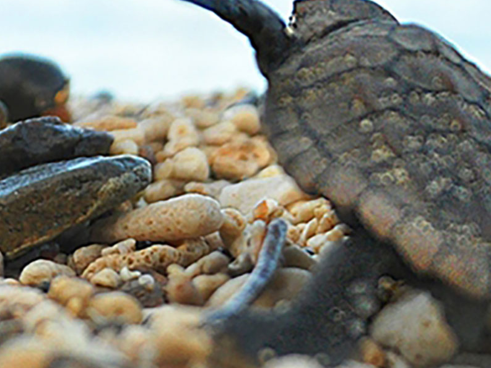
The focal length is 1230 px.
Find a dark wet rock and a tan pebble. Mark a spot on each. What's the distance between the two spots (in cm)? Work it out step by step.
Dark wet rock: pixel (11, 212), depth ~ 16.7 cm
Tan pebble: pixel (163, 220), depth ~ 17.0 cm
Gap across the image ~ 2.1 cm
Depth gap = 17.0 - 16.7 = 0.3 cm
Distance = sqrt(gap across the image**2 + depth gap**2) = sqrt(2.1**2 + 0.3**2) = 2.1 cm
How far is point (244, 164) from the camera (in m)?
0.222
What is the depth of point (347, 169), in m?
0.146
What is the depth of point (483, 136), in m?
0.152
